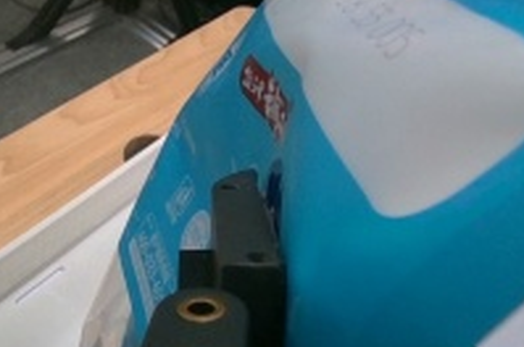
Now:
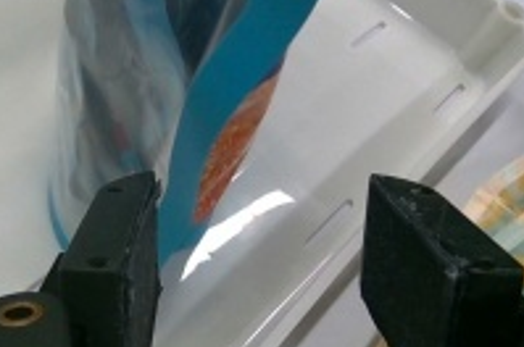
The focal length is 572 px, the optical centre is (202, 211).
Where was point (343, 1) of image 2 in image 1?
hidden
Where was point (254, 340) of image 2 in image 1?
out of view
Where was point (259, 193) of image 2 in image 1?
out of view
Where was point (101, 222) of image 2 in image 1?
on the gripper
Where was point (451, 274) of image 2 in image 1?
on the gripper
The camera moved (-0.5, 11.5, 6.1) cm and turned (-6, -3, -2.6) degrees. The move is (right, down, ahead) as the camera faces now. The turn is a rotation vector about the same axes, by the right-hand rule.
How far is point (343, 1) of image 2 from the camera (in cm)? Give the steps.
Same point in image 1: hidden, so can't triangulate
Estimated depth ≈ 32.2 cm
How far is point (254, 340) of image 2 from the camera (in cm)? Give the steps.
Same point in image 1: out of view, so can't triangulate
Estimated depth ≈ 20.7 cm
